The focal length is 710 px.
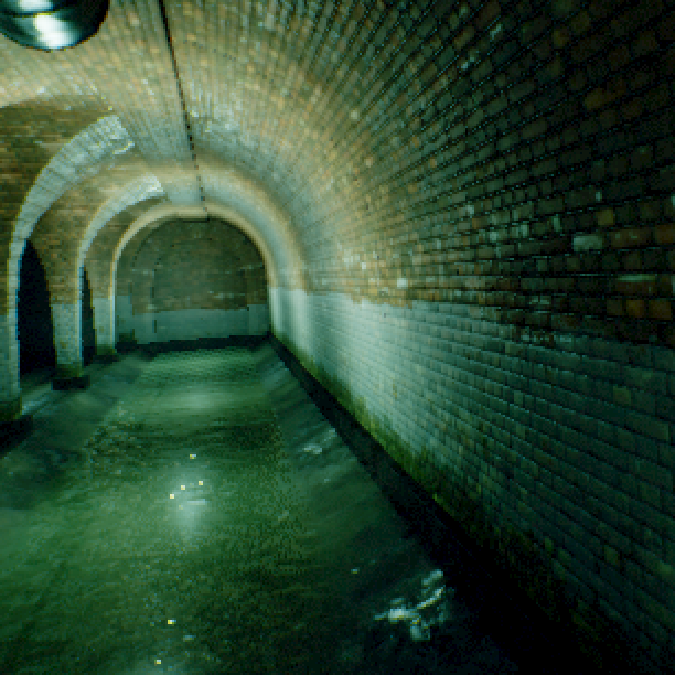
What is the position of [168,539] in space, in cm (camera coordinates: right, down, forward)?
(-165, 203, 771)

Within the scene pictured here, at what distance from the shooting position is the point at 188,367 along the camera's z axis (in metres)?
22.9

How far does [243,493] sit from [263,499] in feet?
1.54

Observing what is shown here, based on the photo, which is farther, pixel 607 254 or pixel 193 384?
pixel 193 384

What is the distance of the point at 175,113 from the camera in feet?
29.8

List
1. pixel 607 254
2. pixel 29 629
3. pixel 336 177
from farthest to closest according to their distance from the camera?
pixel 336 177 > pixel 29 629 > pixel 607 254

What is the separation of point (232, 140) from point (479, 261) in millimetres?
7087

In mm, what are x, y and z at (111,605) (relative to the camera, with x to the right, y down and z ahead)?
(-1785, 2165, 6290)

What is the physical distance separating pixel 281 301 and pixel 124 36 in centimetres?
1395

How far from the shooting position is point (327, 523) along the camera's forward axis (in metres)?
7.05

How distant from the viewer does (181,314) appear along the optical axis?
2640 cm

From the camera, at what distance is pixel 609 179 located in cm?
263

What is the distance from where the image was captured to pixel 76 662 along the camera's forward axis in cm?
542

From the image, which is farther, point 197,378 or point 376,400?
point 197,378

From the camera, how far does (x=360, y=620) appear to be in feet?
16.7

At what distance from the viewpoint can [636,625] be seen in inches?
113

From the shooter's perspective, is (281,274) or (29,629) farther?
(281,274)

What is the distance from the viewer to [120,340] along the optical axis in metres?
25.5

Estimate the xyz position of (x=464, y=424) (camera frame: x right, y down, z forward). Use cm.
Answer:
(92, 60, 492)

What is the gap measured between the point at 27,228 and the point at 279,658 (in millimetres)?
8705

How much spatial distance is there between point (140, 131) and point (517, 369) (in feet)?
25.8

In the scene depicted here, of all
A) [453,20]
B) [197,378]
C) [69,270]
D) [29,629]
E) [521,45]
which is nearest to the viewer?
[521,45]

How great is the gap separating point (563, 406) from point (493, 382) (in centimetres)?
94
